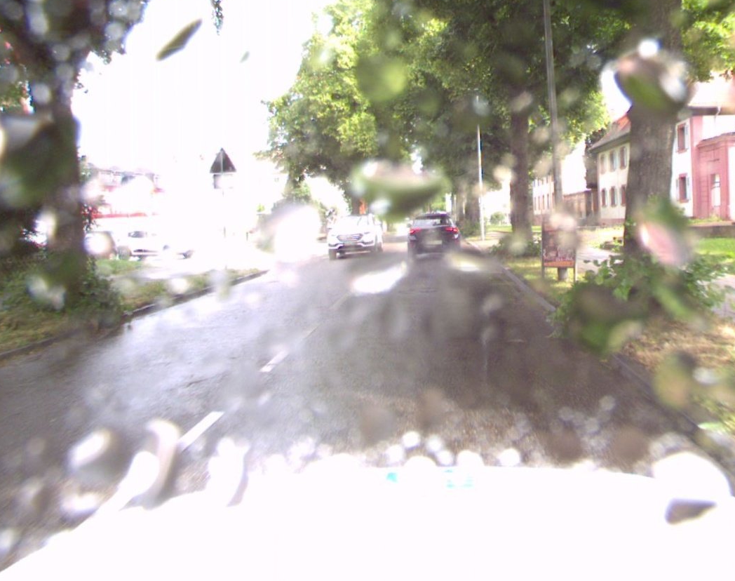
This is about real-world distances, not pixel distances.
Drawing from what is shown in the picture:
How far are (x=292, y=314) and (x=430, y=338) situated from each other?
3.25 metres

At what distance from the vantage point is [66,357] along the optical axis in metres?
10.7

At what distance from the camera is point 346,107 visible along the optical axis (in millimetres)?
41535

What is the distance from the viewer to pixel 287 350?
26.5 feet

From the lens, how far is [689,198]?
3788 cm

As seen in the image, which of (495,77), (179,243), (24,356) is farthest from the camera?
(179,243)

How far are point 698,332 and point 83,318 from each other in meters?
8.51

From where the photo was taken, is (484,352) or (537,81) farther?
(537,81)

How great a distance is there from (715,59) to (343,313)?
9313 mm

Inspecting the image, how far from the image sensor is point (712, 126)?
1423 inches

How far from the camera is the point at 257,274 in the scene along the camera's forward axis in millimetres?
20035

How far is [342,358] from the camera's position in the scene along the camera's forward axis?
24.6 feet

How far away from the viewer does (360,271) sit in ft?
61.3

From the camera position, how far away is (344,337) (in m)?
8.80

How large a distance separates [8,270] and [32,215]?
1.56m

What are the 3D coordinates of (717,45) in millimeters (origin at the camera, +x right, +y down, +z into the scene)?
(6874, -4689, 12267)

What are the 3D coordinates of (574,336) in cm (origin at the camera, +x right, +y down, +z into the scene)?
(254, 54, 813)

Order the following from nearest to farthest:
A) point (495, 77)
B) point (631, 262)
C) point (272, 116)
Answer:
point (631, 262) < point (495, 77) < point (272, 116)

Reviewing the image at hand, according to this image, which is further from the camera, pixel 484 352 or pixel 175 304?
pixel 175 304

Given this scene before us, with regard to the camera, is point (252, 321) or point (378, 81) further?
point (378, 81)

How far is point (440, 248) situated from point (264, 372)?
14.9 m

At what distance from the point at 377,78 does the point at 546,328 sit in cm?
3816

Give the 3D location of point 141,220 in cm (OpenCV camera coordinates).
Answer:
(-1235, -397, 3910)
